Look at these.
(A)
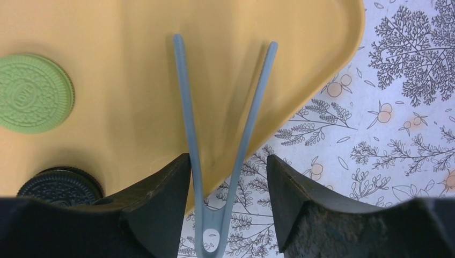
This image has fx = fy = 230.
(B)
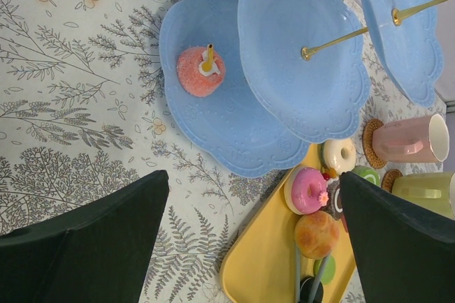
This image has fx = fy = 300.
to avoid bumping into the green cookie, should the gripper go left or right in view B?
Left

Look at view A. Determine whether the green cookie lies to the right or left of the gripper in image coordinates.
Left

